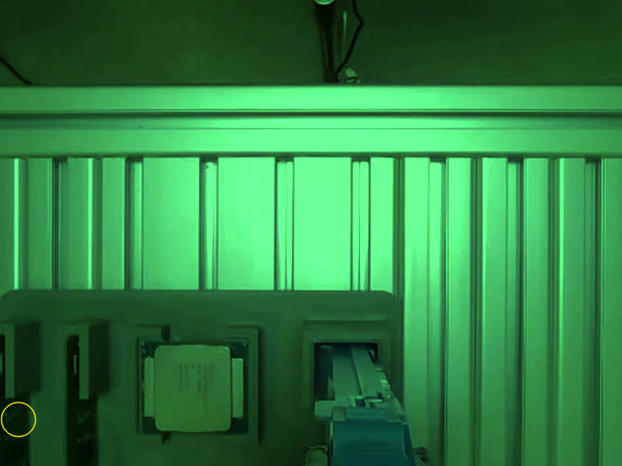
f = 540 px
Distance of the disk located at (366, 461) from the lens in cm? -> 11.3cm
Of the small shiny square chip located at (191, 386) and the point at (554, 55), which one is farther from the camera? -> the point at (554, 55)
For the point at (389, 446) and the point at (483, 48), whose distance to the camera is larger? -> the point at (483, 48)
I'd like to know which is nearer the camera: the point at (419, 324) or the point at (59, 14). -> the point at (419, 324)
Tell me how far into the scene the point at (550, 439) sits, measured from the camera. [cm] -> 26.5cm
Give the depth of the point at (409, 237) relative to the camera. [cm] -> 27.4cm
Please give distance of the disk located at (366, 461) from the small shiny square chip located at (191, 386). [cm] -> 16.1cm
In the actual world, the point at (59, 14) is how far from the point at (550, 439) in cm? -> 124.4cm
